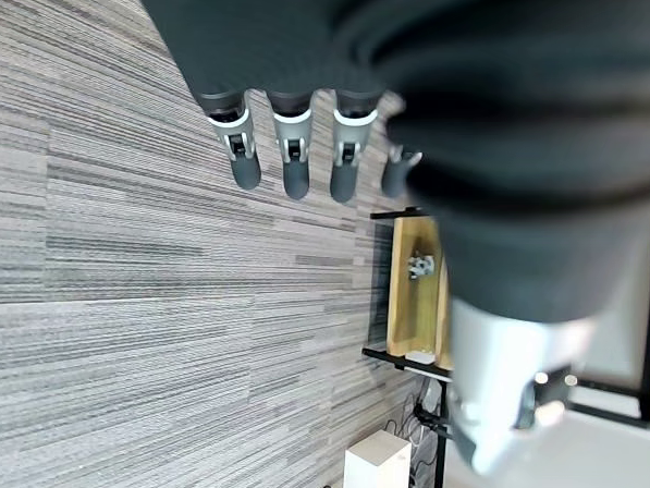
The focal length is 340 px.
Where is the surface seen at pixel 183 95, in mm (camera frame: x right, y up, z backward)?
(-286, 302, -726)

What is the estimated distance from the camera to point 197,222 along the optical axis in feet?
2.51

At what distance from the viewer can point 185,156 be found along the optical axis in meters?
0.74

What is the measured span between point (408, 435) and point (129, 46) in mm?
1847

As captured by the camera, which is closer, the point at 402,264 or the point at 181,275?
the point at 181,275

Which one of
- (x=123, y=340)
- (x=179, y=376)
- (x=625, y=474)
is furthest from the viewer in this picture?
(x=625, y=474)

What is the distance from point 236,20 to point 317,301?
3.432 feet

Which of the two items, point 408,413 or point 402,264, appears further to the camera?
point 408,413

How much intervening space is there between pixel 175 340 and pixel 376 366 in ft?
2.96

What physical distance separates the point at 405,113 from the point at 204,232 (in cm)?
76.6

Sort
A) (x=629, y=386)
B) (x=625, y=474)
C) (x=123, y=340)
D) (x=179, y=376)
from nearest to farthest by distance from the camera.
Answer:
(x=123, y=340) < (x=179, y=376) < (x=629, y=386) < (x=625, y=474)

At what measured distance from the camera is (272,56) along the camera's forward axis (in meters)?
0.07

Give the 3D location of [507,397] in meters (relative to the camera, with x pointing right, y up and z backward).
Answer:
(0.035, -0.030, -0.063)

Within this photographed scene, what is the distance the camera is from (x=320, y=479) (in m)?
1.14

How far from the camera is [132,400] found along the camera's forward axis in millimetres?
675

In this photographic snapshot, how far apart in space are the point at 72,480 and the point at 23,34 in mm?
732

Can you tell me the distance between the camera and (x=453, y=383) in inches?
2.80

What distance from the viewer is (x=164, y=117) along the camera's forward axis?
0.70 meters

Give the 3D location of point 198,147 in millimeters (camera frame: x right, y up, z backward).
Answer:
(-269, 206, -758)

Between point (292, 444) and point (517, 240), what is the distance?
1.16m

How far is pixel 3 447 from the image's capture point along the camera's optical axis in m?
0.53

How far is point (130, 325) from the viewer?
2.192 feet

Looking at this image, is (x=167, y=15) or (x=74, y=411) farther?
(x=74, y=411)
